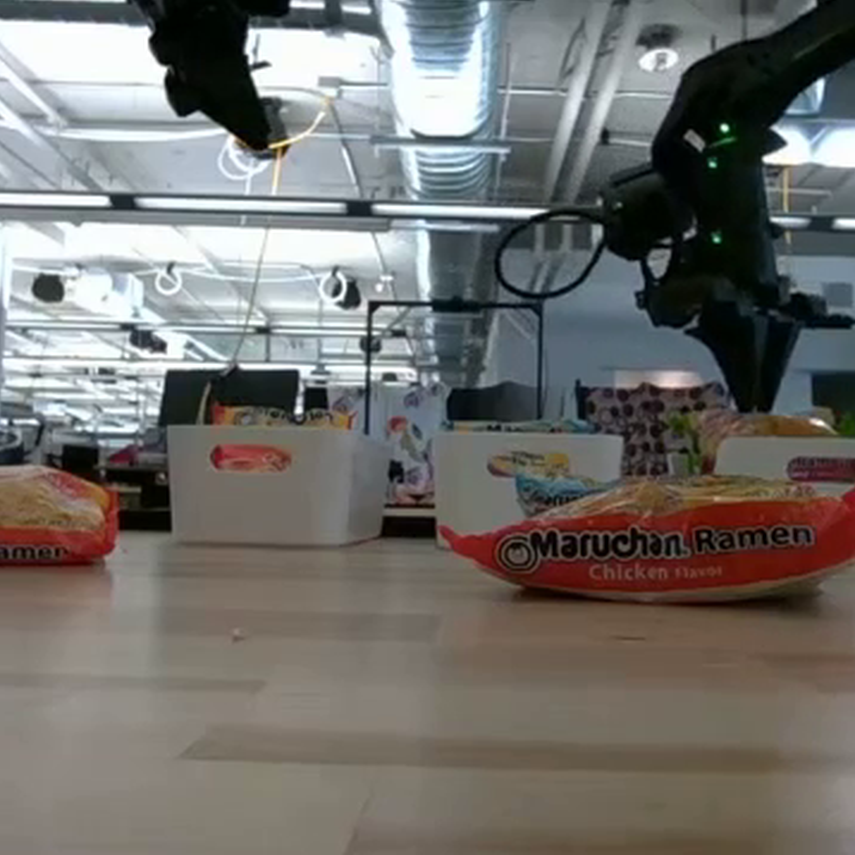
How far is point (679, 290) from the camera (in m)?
0.557
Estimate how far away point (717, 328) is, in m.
0.587
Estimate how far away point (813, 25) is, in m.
0.573
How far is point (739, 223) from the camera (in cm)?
59.6
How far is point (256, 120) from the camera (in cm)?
56.2
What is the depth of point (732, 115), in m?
0.609
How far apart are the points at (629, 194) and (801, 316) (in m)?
0.183
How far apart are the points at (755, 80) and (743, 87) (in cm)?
0.9
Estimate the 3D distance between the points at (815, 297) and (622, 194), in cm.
18.1
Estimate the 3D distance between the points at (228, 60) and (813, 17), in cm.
42.6
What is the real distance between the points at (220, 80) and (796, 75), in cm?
42.5
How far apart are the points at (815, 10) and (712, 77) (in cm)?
8.1
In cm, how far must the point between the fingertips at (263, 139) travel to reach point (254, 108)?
2.5
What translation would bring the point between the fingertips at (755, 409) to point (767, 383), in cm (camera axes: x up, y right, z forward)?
2.1, 1.3, 0.9
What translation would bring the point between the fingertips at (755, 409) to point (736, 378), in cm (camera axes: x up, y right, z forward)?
2.4, -2.0, -1.6
